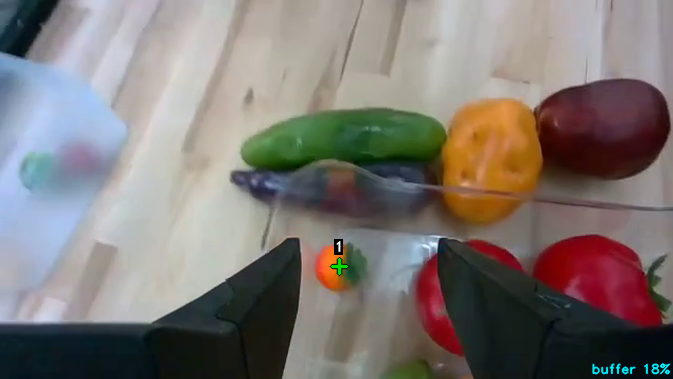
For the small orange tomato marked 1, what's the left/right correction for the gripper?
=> left 1.1 cm
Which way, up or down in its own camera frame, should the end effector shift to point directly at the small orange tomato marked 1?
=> down
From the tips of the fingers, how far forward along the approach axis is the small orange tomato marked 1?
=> 10.7 cm
